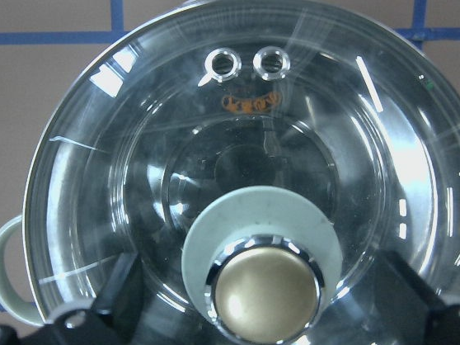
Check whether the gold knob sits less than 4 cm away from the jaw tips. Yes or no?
yes
